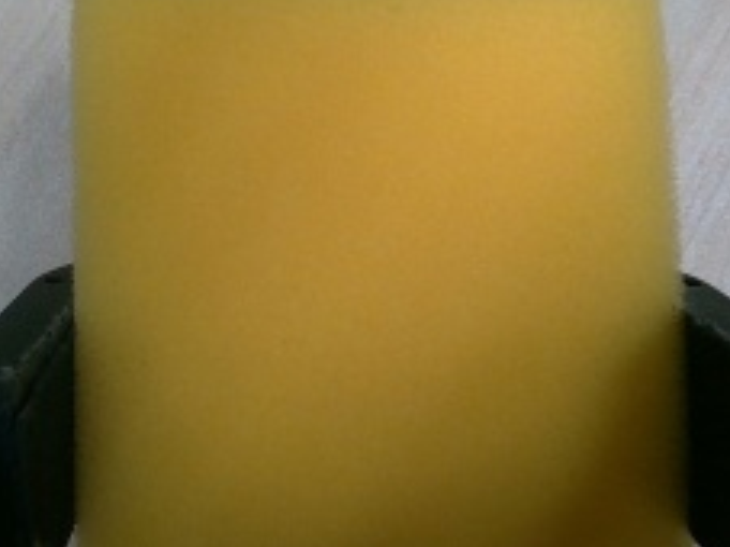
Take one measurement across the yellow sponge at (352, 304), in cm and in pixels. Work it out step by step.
True span ≈ 6.8 cm
Edges: (75, 304), (680, 304)
Span in the image = 680 - 75 = 605 px
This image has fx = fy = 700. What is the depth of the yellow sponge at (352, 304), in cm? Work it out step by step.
Distance = focal length * true span / span in the image = 700 * 6.8 / 605 = 7.9 cm
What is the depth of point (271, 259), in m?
0.07
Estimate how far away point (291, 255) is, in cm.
7.2
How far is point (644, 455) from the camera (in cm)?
7.7
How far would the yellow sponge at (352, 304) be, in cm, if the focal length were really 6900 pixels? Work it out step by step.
Distance = focal length * true span / span in the image = 6900 * 6.8 / 605 = 77.6 cm
